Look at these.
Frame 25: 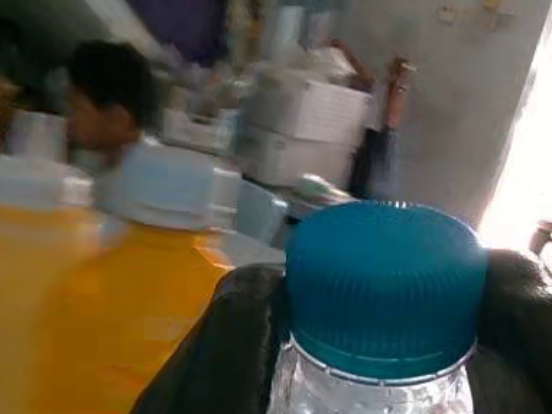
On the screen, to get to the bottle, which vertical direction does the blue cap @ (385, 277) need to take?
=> Down
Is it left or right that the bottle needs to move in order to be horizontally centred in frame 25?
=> Left
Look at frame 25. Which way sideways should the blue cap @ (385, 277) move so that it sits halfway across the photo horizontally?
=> Left
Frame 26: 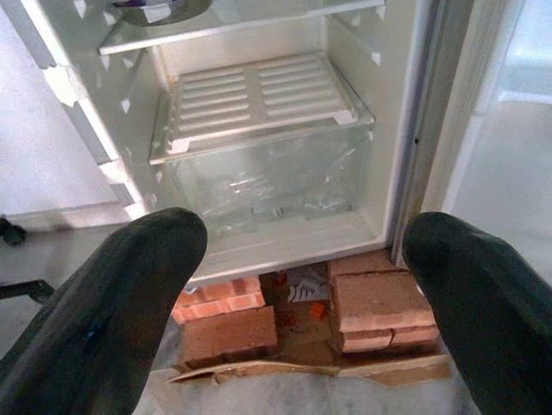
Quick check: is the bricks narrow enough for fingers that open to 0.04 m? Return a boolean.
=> False
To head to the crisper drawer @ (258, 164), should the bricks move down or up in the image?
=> Up
